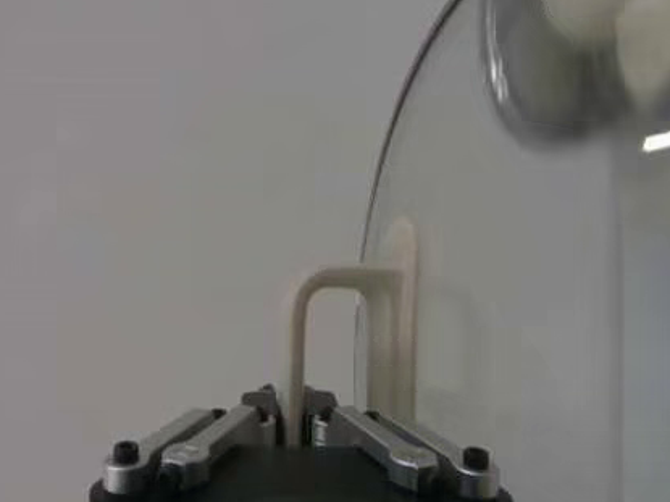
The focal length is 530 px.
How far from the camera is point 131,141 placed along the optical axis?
21.16 inches

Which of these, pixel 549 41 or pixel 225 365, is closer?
pixel 549 41

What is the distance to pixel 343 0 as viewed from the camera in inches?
22.51

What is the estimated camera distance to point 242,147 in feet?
1.79

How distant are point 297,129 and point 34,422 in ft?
1.31

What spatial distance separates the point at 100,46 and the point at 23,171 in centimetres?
15.8

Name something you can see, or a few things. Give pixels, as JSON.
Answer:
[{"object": "cream-white bar handle", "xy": [296, 346]}]

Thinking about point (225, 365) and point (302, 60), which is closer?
point (225, 365)

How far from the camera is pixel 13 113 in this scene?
53.0 cm

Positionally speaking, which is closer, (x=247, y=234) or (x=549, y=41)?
(x=549, y=41)

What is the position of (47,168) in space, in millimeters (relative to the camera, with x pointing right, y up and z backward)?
(-303, 87, -526)

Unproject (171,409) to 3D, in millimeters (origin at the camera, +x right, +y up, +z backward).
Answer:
(-162, -157, -508)

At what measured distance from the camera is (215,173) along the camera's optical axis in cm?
54.0

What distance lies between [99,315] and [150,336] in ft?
0.19

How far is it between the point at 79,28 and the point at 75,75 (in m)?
0.05

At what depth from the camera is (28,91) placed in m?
0.53

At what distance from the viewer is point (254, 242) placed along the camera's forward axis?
1.755ft

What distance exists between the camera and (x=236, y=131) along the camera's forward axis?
547mm
